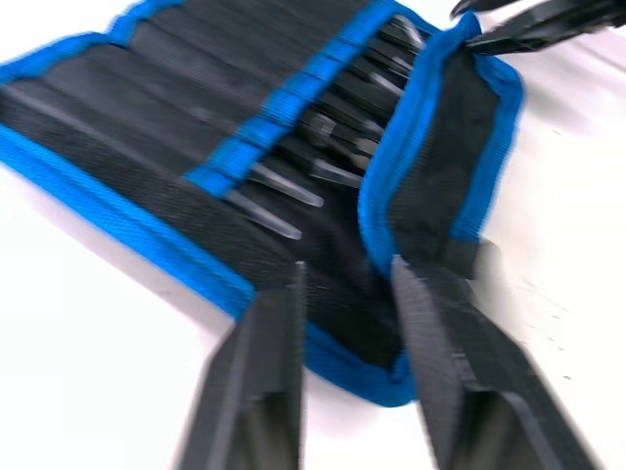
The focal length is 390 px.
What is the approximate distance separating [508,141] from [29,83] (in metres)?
0.198

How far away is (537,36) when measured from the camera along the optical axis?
0.621 feet

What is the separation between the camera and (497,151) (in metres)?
0.180

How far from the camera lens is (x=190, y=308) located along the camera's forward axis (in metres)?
0.112

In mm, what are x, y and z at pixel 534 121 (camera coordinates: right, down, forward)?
(122, -61, 210)

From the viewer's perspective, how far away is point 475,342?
0.064 metres

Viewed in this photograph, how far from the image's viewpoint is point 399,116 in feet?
0.516

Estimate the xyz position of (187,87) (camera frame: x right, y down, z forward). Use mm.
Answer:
(-48, -55, 144)

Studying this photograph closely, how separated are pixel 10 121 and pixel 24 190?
0.069ft

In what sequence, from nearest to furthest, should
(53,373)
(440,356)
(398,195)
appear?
1. (440,356)
2. (53,373)
3. (398,195)

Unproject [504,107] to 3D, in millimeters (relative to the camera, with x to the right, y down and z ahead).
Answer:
(98, -65, 196)

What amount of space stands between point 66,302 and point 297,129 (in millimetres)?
95

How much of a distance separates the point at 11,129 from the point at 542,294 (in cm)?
19.4

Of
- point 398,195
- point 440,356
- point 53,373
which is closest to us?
point 440,356

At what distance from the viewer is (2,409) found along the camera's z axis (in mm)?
90

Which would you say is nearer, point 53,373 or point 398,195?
point 53,373

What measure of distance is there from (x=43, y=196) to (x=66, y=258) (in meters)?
0.023

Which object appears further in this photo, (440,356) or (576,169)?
(576,169)

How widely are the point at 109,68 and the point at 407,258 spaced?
127 mm

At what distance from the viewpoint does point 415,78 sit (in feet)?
0.571

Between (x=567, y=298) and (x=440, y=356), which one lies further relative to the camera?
(x=567, y=298)

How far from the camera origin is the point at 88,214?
0.357ft

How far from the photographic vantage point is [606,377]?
140mm
